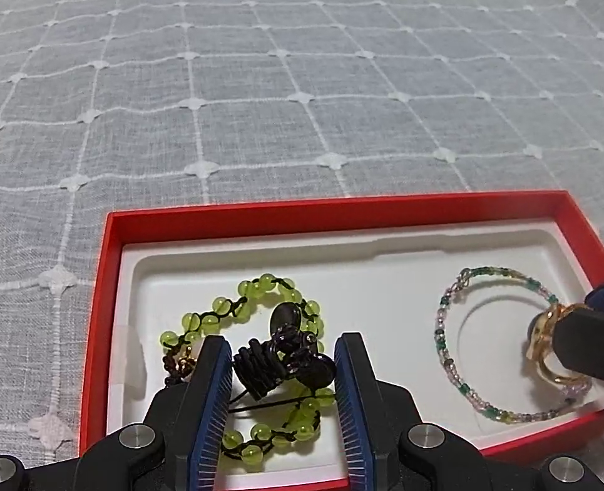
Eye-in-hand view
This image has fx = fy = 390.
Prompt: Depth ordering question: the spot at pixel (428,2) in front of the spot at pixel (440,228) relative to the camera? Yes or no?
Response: no

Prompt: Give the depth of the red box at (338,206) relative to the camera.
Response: 16.6 cm

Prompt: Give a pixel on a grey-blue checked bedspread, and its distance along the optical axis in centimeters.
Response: (224,51), 35.1 cm

